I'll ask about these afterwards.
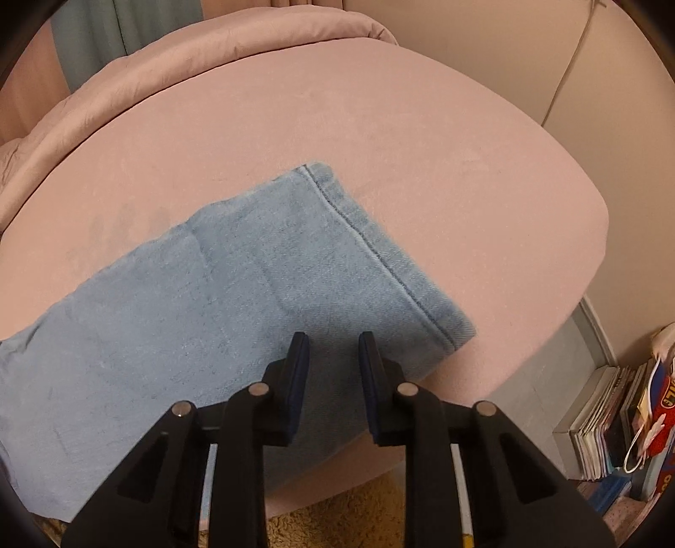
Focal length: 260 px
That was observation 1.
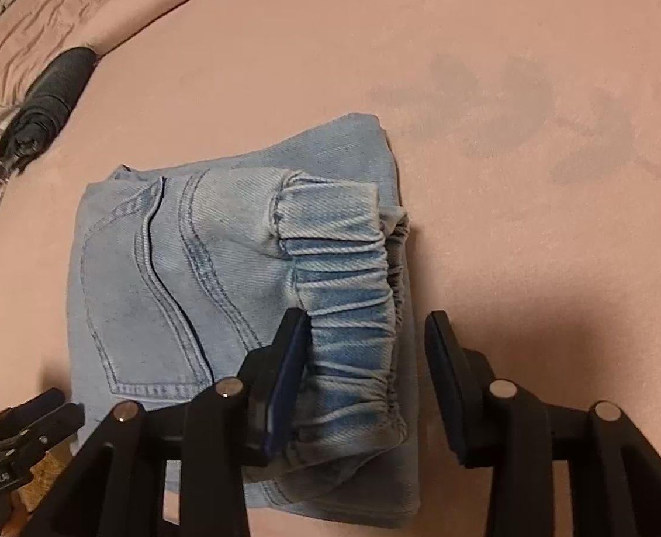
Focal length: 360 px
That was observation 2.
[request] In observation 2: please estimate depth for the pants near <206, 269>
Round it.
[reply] 14 cm
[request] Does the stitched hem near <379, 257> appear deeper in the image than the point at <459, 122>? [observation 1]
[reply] No
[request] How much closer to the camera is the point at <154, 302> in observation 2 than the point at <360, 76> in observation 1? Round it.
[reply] 13 cm
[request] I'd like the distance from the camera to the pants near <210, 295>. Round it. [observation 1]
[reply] 13 cm
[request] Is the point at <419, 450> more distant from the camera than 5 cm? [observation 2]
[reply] Yes
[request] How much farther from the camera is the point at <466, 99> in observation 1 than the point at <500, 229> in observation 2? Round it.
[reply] 12 cm
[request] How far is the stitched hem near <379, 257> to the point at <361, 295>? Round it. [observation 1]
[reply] 3 cm
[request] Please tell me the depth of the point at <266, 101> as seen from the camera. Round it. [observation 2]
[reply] 25 cm
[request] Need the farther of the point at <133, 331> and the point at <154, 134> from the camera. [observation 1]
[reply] The point at <154, 134>
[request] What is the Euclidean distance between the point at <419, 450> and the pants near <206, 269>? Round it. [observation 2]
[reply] 11 cm
